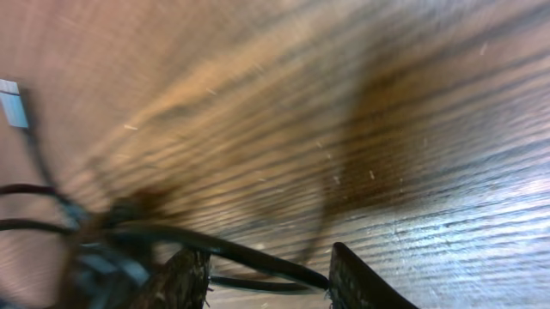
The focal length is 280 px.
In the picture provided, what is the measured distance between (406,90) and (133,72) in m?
0.117

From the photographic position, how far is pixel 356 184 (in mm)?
105

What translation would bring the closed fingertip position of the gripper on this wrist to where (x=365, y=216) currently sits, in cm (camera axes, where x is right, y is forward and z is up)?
(3.6, 1.3, 1.0)

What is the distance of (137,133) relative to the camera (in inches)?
5.61

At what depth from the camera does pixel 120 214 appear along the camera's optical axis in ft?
0.540

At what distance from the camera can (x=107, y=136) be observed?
0.501ft

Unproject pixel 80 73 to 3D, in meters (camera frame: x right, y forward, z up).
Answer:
(-0.101, 0.145, 0.042)

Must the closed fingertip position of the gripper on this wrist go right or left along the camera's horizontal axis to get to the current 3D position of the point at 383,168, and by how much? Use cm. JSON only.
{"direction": "right", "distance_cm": 4.0}

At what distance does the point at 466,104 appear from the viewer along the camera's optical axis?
82mm

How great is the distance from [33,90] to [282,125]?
160mm

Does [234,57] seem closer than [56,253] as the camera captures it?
Yes

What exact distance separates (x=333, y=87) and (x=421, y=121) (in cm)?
3.0

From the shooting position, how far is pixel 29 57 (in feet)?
0.514

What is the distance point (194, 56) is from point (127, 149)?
7.0 cm

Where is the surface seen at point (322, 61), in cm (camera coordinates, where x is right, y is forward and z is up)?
(1.7, 9.5, 3.1)

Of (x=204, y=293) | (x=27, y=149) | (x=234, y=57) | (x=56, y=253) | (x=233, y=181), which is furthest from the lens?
(x=56, y=253)

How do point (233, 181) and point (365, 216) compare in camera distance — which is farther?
point (233, 181)

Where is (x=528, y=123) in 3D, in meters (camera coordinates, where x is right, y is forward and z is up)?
(0.072, 0.078, 0.009)

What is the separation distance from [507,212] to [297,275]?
8.1cm

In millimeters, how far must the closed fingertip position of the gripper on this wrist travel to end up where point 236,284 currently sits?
71

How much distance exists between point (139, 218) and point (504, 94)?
0.179 m

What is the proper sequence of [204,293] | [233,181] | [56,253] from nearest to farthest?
1. [204,293]
2. [233,181]
3. [56,253]

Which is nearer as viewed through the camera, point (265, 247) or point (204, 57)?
point (204, 57)

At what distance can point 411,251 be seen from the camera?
105 millimetres

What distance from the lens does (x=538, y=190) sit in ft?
0.271

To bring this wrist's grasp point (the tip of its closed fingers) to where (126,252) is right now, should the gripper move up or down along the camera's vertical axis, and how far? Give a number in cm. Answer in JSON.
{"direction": "down", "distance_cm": 1.9}

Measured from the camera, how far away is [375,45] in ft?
0.284
